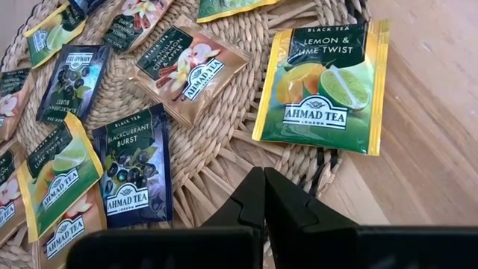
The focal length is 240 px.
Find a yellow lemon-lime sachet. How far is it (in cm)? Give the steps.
Pixel: (321, 105)
Edges: (265, 77), (384, 88)
Span in the image = √((384 − 265)² + (88 − 77)²) = 120 px
Real span ≈ 6.3 cm
Distance from the camera = focal length × real span ÷ span in the image = 240 × 6.3 ÷ 120 = 12.6 cm
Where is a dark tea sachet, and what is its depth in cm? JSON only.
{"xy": [131, 139], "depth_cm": 16.6}
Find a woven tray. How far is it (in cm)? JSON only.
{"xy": [216, 153], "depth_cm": 14.7}
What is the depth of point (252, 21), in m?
0.171
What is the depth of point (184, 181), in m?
0.149
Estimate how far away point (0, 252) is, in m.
0.174
